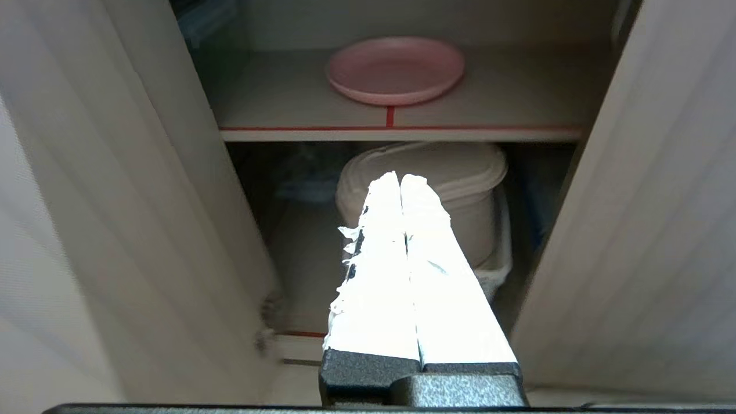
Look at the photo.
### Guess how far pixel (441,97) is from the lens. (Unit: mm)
About 513 millimetres

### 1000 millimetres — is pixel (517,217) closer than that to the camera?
Yes

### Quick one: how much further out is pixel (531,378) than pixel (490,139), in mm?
About 188 millimetres

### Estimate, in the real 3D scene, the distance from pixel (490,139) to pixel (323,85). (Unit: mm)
About 255 millimetres

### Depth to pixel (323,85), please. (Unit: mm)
About 561 millimetres

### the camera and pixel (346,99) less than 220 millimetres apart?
No

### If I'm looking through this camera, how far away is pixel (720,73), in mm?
About 269 millimetres

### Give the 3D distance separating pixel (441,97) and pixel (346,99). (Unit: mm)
About 129 millimetres

